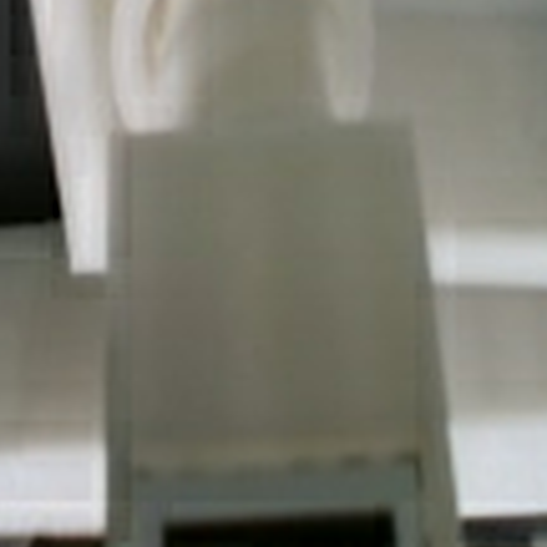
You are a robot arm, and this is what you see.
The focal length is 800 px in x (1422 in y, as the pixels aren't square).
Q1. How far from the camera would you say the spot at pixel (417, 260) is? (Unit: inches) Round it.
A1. Approx. 3 in

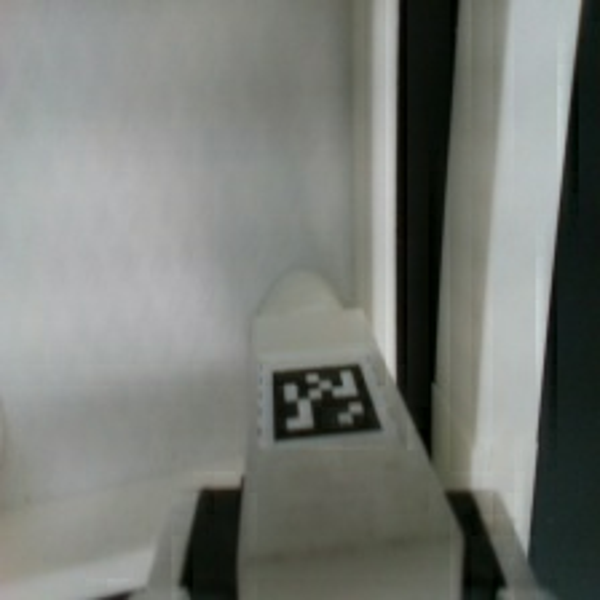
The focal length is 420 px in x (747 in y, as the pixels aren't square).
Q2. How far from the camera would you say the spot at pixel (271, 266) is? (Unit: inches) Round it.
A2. Approx. 6 in

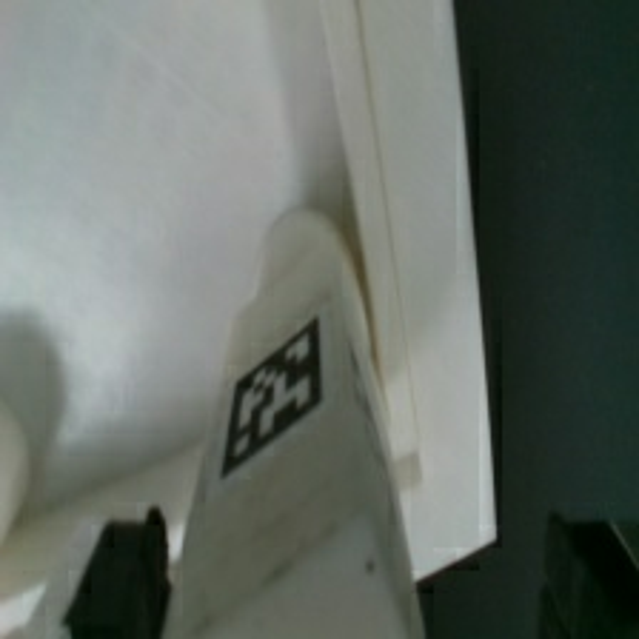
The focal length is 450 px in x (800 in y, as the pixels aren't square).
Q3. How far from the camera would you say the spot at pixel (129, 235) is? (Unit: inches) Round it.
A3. Approx. 6 in

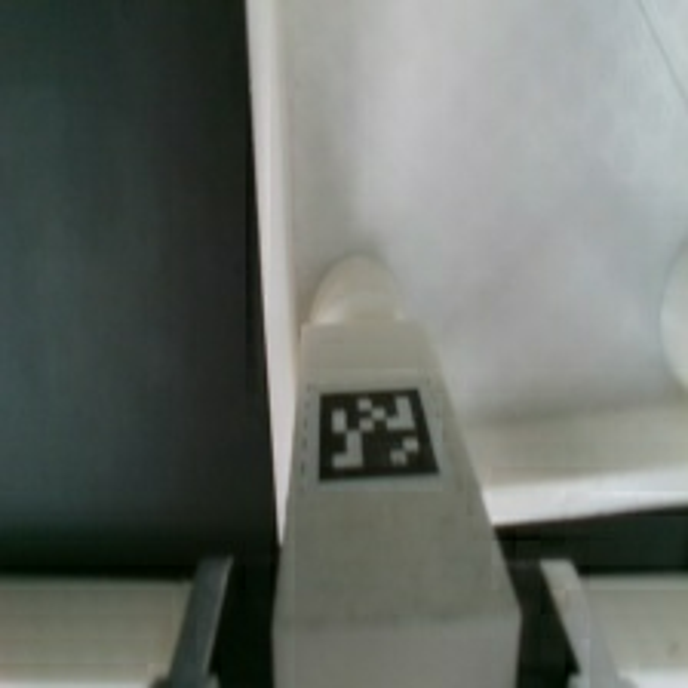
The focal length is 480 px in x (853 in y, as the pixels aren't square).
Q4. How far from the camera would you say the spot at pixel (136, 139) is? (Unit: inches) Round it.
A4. Approx. 6 in

